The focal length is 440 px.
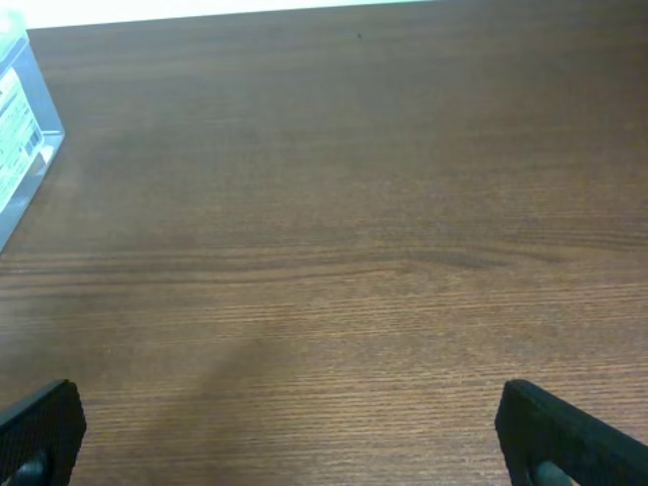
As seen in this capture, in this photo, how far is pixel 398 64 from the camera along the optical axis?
1.484 ft

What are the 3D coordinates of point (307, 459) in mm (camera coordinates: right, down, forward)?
(-8, 100, 202)

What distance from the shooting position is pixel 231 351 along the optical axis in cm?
23.5

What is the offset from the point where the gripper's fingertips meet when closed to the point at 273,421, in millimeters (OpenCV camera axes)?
(-16, 53, 117)

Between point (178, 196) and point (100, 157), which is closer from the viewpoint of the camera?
point (178, 196)

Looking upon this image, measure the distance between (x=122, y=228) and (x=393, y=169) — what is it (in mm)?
203

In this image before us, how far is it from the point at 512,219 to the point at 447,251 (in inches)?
2.26

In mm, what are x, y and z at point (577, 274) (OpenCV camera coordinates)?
(152, 19, 278)

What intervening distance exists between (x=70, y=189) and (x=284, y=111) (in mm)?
190

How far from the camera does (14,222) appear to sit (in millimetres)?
283

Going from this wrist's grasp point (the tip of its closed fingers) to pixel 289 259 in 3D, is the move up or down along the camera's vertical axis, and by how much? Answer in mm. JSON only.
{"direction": "up", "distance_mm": 24}

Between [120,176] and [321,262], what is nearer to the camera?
[321,262]

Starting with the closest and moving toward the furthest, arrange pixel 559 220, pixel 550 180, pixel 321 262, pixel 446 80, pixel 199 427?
pixel 199 427
pixel 321 262
pixel 559 220
pixel 550 180
pixel 446 80

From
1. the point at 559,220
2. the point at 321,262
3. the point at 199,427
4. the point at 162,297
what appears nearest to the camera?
the point at 199,427

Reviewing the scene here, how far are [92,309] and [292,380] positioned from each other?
0.127m

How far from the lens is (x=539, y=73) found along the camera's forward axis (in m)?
0.441

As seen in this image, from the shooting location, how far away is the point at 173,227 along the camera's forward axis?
294mm

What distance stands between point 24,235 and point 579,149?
0.422 meters

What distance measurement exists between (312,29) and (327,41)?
0.114 feet

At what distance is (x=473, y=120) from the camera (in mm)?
386

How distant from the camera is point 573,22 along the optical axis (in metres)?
0.523

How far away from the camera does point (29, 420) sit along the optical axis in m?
0.072

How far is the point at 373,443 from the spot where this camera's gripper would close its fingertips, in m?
0.132

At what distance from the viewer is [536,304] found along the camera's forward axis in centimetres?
26.3

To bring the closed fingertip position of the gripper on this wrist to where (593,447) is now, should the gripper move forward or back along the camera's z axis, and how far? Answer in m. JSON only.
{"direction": "back", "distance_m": 0.024}

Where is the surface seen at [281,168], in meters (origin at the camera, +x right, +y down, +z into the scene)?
(-0.034, -0.058, 0.339)

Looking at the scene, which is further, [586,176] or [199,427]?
[586,176]
